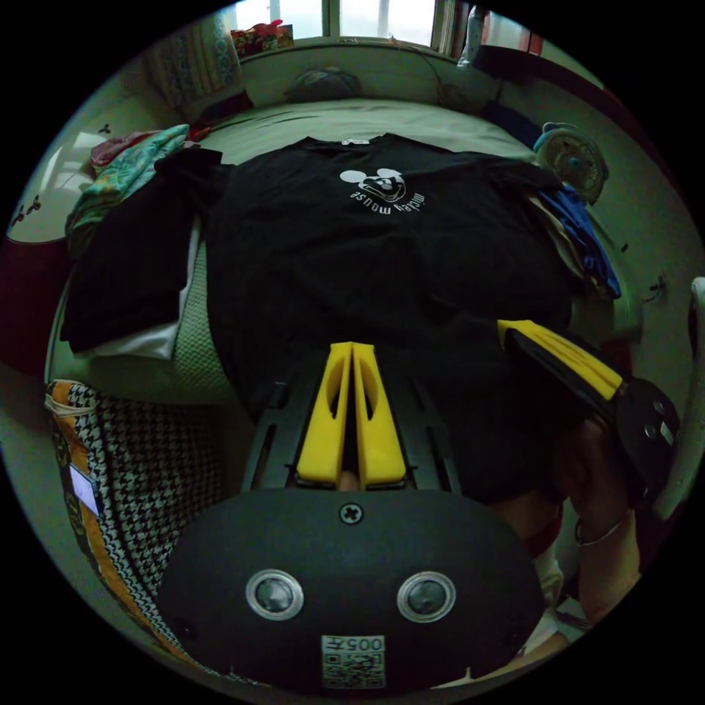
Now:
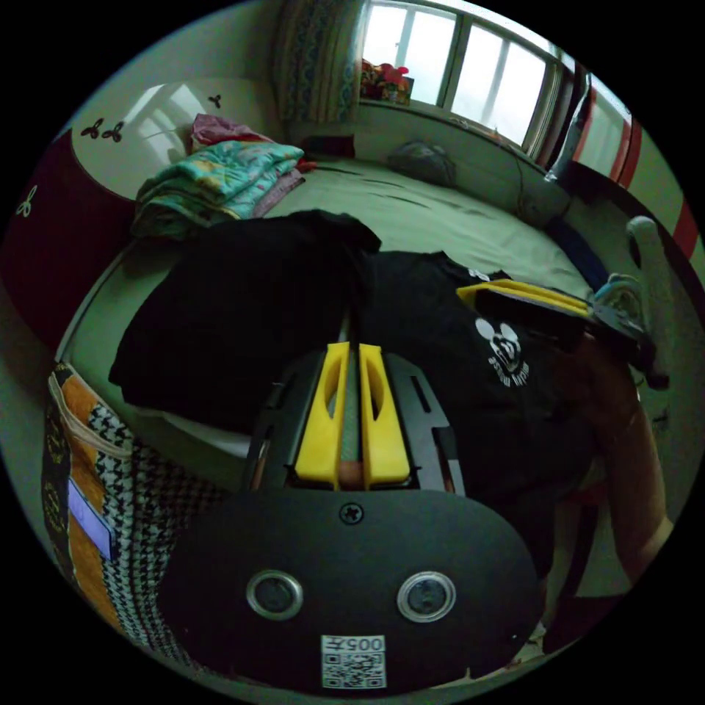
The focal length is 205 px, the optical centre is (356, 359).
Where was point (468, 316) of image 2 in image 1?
[330, 172]
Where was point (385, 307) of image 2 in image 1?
[235, 196]
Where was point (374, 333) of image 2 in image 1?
[221, 217]
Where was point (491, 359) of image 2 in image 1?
[355, 194]
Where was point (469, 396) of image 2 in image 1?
[322, 230]
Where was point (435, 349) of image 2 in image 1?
[281, 206]
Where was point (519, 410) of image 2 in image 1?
[406, 231]
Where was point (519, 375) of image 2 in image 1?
[406, 204]
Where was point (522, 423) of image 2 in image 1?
[412, 243]
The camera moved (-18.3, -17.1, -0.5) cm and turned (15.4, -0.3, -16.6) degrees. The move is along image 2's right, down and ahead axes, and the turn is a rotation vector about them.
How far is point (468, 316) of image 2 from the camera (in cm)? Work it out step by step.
Match in image 1: (330, 172)
Lens distortion: too large to triangulate
Depth ~ 37.0 cm
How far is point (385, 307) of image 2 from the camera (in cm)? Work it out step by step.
Match in image 1: (235, 196)
Lens distortion: too large to triangulate
Depth ~ 33.8 cm
